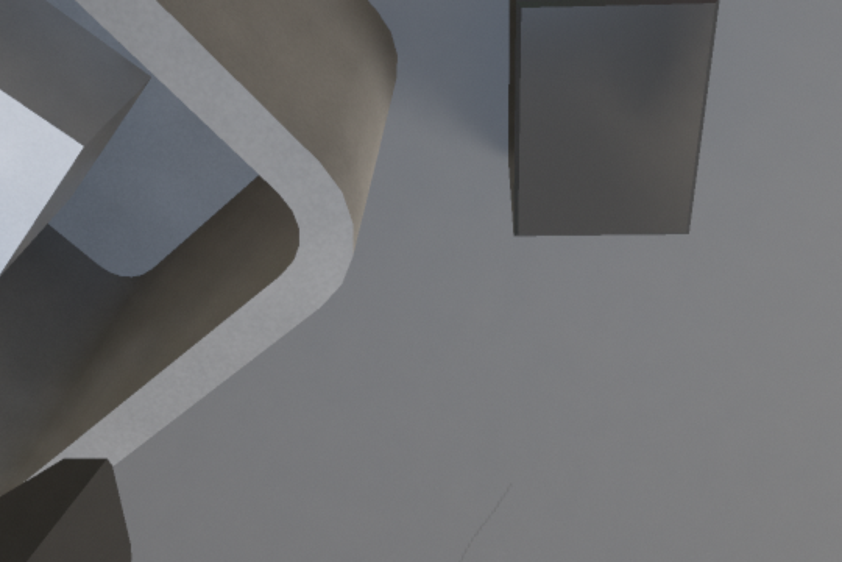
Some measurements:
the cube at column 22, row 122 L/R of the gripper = left
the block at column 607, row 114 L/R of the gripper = right
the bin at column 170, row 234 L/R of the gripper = left
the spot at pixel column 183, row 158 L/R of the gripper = left
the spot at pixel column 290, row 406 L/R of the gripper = left
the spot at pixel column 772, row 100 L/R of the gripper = right
